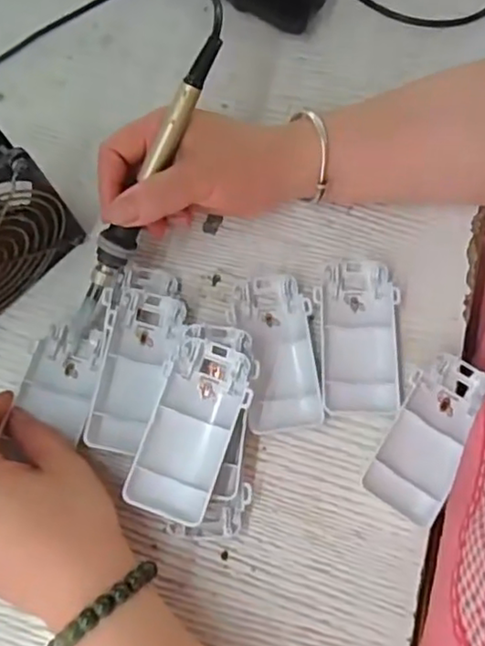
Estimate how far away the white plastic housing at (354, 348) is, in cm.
38.8
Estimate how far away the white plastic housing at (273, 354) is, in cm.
38.7
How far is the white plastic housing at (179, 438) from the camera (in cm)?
35.2
